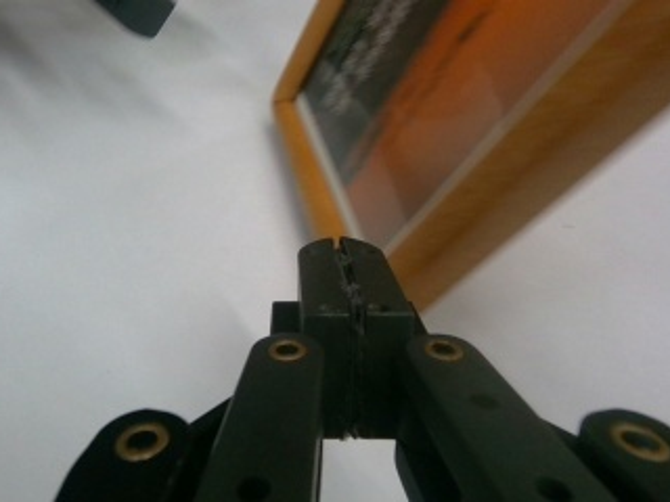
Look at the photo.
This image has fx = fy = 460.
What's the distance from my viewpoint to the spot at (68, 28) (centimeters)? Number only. 25.1
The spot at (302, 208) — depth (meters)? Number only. 0.192
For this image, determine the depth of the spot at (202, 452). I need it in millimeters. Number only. 58
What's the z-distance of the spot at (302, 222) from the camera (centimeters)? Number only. 18.9
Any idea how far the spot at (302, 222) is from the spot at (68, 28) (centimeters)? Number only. 19.5
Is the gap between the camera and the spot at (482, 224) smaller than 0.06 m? No.
